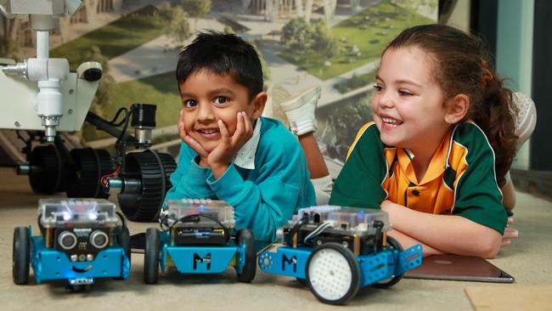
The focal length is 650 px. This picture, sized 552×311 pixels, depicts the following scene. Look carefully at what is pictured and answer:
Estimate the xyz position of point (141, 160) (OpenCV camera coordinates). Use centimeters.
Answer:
(-38, 1, 184)

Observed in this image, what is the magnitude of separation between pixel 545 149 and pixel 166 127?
2012 mm

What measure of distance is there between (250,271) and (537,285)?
50 cm

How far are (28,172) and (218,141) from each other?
1.52 metres

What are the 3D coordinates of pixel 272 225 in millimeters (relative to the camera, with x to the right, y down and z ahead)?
(-8, 143, 1331)

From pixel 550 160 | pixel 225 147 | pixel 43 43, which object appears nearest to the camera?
pixel 225 147

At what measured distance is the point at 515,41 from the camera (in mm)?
3502

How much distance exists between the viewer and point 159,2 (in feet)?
12.3

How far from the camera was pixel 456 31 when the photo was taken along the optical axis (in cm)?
141

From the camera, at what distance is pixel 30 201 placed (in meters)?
2.31

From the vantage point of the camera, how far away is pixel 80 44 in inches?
147

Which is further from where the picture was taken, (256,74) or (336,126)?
(336,126)

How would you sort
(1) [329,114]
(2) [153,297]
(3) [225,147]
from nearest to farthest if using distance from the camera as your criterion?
(2) [153,297] → (3) [225,147] → (1) [329,114]

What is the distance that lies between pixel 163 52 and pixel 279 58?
67 centimetres

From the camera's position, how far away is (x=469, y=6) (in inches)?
165

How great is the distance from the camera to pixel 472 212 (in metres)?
1.30

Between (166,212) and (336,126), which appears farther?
(336,126)

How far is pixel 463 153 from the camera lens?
1.36m

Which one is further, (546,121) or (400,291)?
(546,121)

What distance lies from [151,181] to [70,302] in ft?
2.89

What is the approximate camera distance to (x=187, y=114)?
4.33 feet

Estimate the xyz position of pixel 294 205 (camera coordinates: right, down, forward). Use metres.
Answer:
(0.04, 0.11, 1.38)

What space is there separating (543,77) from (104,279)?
255 cm
